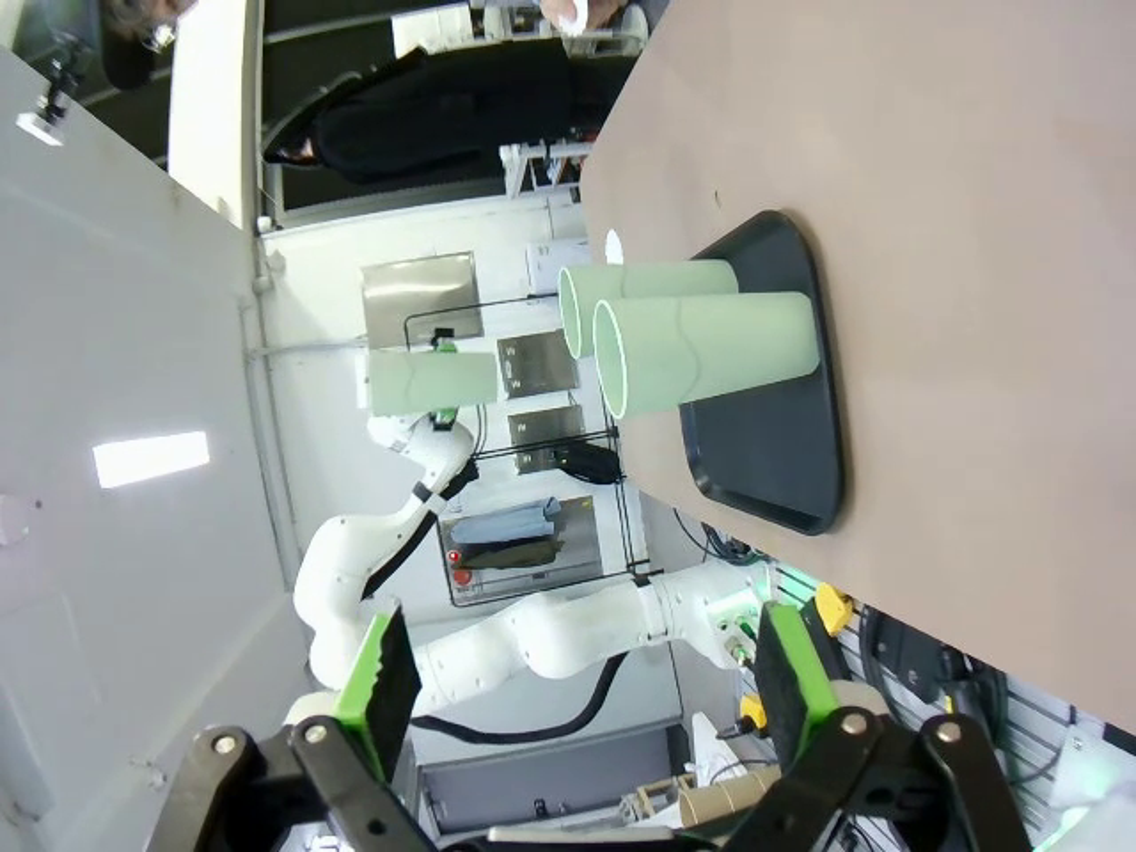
The pale mint-green cup near (668,354) is approximately 70mm in width.
From the viewpoint of this photo, the pale mint-green cup near (668,354) is 421mm away.
Along its longest axis, the pale mint-green cup near (668,354) measures 168mm.
